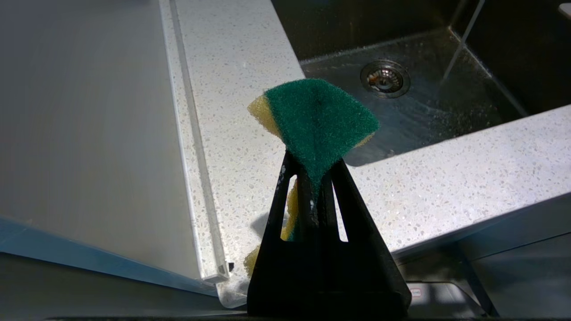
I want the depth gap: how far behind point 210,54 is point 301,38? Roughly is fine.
Something like 26 centimetres.
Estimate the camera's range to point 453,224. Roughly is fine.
Depth: 29 centimetres.
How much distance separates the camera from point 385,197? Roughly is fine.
About 30 centimetres.
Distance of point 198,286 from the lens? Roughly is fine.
Close to 24 centimetres.
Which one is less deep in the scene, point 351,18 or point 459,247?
The closer one is point 351,18.
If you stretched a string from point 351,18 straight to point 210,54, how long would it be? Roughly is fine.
About 39 centimetres, straight-line.
